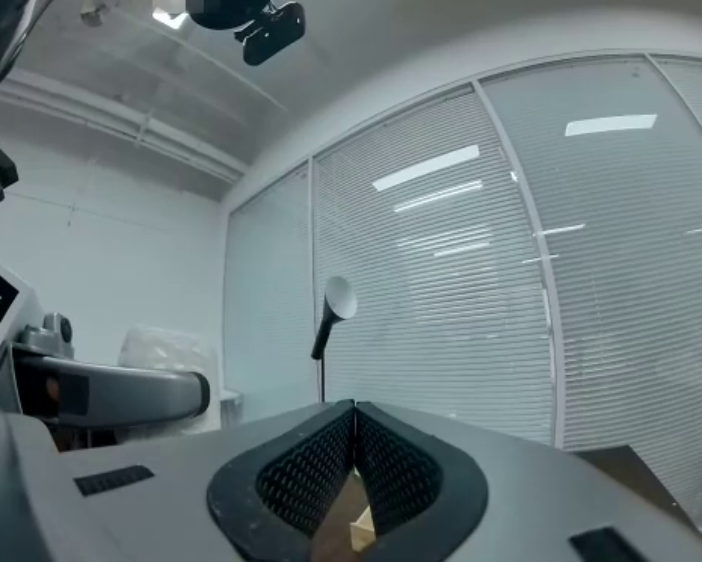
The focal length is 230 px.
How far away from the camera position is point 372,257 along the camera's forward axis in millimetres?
1054

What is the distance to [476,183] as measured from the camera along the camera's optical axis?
830 millimetres

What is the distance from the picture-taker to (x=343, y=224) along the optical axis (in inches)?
46.56

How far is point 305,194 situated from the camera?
4.576ft

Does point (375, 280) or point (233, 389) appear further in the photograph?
point (233, 389)

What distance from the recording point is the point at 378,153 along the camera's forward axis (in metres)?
1.14

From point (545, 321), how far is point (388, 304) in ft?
1.99

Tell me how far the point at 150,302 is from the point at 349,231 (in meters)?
1.60

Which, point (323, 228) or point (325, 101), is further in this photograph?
point (325, 101)

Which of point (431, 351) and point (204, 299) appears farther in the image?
point (204, 299)

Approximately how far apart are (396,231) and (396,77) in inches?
41.57

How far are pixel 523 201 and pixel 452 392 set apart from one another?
772 millimetres

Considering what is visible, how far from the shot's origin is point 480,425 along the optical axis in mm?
679

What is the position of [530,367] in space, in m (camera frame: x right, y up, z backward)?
(0.614, -0.293, -0.628)

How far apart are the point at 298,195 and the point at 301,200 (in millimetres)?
59

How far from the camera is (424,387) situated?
0.82 m

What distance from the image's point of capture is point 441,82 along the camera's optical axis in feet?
3.16

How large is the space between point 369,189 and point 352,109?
67.4 centimetres

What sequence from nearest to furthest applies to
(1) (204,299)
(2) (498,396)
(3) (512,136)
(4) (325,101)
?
(2) (498,396)
(3) (512,136)
(4) (325,101)
(1) (204,299)

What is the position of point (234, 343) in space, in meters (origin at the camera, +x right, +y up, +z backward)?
(-0.881, -0.469, -1.590)

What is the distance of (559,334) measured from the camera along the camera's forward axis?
0.58m

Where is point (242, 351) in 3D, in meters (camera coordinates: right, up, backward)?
(-0.787, -0.502, -1.522)

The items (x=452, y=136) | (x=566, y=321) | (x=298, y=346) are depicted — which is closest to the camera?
(x=566, y=321)
